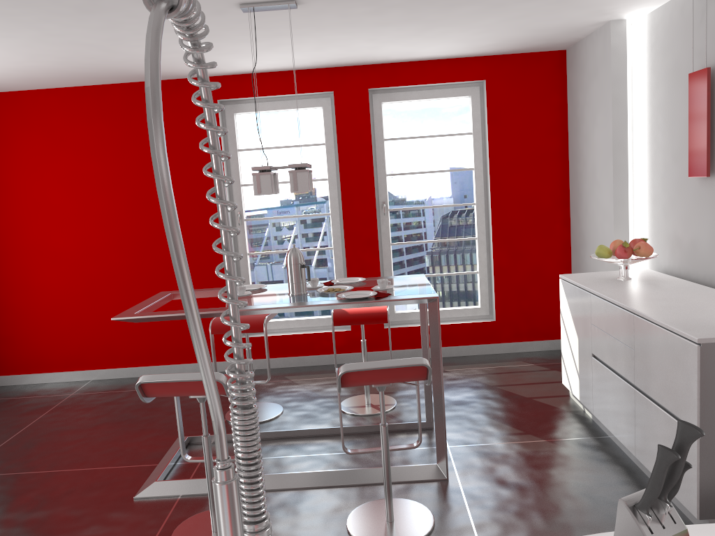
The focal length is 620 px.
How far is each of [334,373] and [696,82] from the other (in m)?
3.42

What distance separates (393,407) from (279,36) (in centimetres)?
266

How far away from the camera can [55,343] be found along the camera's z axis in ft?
18.5

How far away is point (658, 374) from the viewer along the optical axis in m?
2.89

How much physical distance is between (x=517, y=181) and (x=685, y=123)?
1.70m

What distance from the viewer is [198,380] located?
2.59 metres

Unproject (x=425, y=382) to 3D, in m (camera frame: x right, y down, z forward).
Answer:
(0.30, 0.50, 2.73)

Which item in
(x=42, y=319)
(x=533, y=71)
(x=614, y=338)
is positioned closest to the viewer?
(x=614, y=338)

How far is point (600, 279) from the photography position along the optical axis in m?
4.00

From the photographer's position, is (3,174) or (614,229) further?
(3,174)

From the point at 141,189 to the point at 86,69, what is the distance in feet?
3.67

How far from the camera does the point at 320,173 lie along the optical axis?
5520mm

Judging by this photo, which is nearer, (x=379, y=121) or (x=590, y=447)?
(x=590, y=447)

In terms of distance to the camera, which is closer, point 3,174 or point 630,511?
point 630,511

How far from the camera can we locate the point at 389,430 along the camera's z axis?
4.02 m

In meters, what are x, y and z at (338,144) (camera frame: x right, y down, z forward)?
(-0.16, -1.07, 5.36)

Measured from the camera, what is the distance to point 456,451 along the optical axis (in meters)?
3.65

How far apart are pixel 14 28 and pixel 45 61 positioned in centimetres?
88

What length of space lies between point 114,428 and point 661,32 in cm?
458

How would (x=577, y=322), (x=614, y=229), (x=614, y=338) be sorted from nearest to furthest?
(x=614, y=338), (x=577, y=322), (x=614, y=229)

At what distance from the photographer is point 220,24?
3707 millimetres

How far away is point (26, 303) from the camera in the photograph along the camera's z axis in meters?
5.58

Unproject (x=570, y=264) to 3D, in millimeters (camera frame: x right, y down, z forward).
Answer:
(1881, -34, 5479)
